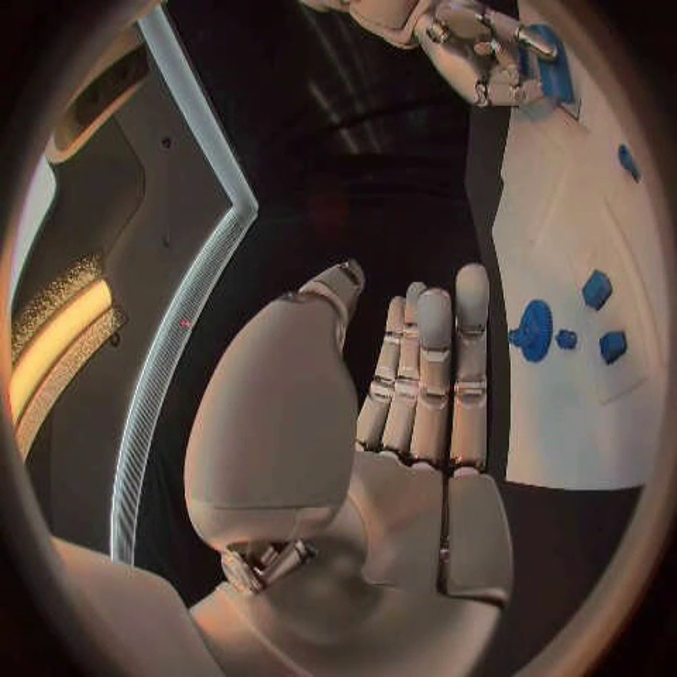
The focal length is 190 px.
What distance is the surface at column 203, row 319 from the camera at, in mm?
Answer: I'd say 1156 mm.
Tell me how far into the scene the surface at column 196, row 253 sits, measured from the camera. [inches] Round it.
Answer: Close to 44 in.
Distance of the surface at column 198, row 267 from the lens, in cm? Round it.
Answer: It's 112 cm away.
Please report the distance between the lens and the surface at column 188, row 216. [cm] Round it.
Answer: Close to 102 cm.
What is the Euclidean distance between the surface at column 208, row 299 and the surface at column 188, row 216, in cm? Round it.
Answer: It's about 53 cm.
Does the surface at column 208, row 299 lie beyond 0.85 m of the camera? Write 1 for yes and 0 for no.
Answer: 1
